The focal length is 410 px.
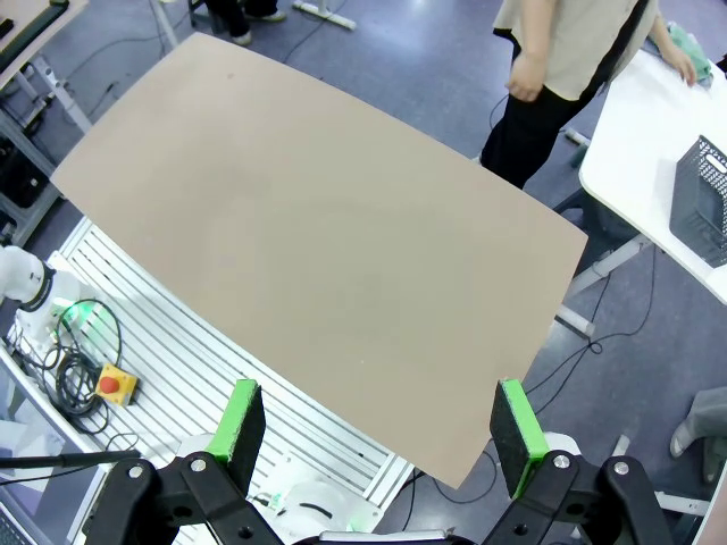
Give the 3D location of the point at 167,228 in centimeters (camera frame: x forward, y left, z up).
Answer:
(79.2, 41.4, 11.1)

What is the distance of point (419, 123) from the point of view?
1.973m

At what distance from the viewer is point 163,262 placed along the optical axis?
2.522 ft

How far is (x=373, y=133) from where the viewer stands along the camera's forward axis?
877 mm

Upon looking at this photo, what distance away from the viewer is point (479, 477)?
148.2 cm

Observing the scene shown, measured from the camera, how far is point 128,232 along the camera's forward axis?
2.585ft

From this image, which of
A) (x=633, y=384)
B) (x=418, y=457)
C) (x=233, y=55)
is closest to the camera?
(x=418, y=457)

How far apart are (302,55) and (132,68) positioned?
115.9 cm

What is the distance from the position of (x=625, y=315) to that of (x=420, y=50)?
72.37 inches

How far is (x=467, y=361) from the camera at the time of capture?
72.9 cm

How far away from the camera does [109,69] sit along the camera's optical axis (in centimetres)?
213.5

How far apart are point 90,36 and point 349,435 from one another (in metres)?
3.397

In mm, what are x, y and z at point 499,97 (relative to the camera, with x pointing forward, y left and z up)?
(2060, -749, 1032)

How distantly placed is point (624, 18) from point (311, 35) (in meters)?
1.976

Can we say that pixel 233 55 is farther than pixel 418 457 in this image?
Yes

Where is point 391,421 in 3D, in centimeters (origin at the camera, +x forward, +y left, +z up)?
(69.3, -4.6, -24.5)

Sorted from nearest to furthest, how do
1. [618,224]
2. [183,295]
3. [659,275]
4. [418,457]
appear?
1. [418,457]
2. [183,295]
3. [618,224]
4. [659,275]

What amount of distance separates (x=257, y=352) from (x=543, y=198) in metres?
1.672

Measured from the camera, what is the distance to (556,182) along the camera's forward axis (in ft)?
6.279

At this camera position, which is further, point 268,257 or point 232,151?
point 232,151

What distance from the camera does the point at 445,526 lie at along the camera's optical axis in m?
1.418

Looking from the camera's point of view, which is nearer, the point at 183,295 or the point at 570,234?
the point at 183,295

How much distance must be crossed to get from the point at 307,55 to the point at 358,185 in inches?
68.41
